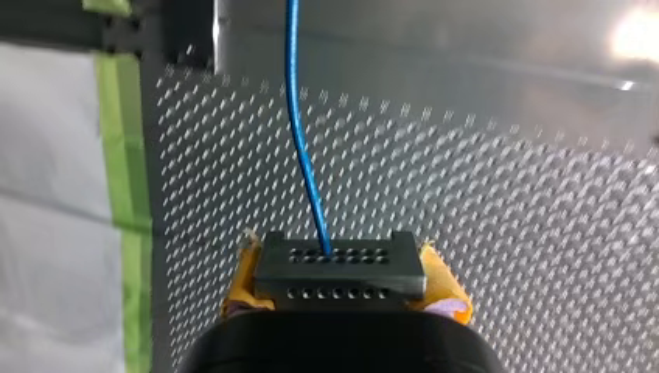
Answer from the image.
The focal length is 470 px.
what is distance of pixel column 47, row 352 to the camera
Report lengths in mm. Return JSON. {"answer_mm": 731}
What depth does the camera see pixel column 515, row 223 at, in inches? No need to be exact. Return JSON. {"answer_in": 18}
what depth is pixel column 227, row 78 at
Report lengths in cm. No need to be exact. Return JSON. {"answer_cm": 46}
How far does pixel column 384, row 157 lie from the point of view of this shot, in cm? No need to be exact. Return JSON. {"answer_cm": 47}
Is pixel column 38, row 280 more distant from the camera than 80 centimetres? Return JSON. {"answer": false}
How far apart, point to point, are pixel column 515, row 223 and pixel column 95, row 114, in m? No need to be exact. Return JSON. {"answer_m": 0.46}
